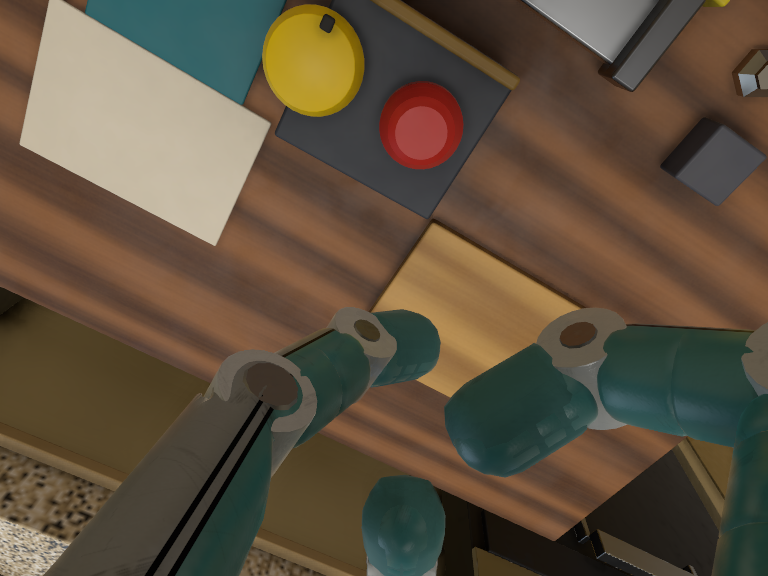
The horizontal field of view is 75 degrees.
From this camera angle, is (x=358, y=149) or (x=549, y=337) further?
(x=358, y=149)

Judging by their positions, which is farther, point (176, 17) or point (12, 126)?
point (12, 126)

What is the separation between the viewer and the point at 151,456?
67 mm

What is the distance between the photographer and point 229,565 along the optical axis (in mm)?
61

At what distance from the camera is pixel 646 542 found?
2.673 ft

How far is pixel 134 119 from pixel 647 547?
0.922 m

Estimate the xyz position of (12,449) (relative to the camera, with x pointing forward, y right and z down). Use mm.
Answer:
(452, -335, 145)

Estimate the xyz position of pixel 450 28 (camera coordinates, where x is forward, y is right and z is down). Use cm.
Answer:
(28.6, 3.8, -14.8)

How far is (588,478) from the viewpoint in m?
0.453

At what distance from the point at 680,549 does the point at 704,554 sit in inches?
2.70

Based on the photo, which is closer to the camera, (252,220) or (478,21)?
(478,21)

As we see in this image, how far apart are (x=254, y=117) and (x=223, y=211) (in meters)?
0.069

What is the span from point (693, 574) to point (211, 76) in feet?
3.096

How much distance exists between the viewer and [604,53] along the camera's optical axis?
0.275 m

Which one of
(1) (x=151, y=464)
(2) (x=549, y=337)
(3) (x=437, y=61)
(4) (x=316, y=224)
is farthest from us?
(4) (x=316, y=224)

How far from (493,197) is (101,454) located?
1.591 ft

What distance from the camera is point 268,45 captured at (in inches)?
9.53

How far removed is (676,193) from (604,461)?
0.244 meters

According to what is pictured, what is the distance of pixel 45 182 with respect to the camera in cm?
34.6

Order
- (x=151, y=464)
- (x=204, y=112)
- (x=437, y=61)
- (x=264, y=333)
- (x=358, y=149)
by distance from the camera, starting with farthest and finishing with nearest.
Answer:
(x=264, y=333), (x=204, y=112), (x=358, y=149), (x=437, y=61), (x=151, y=464)

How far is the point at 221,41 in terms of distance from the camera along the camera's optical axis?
0.293 metres

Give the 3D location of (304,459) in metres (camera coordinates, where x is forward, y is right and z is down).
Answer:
(0.667, -0.106, 0.228)

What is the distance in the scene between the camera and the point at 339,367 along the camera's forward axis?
0.321 feet
